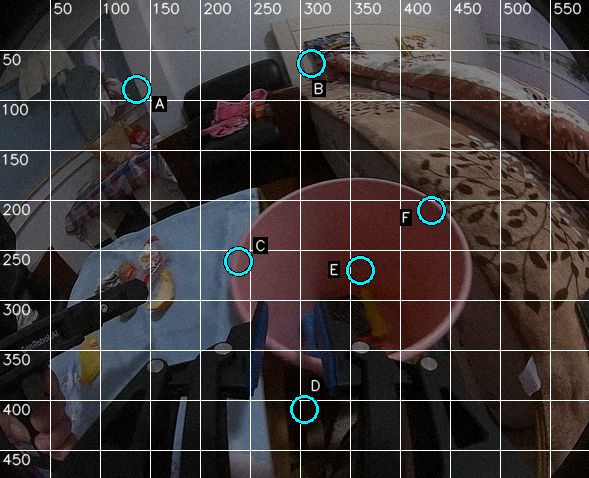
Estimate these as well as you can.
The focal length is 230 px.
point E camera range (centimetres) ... 34.3
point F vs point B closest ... point F
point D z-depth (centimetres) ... 42.1
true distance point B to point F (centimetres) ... 174.9
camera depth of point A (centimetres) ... 124.4
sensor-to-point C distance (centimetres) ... 21.4
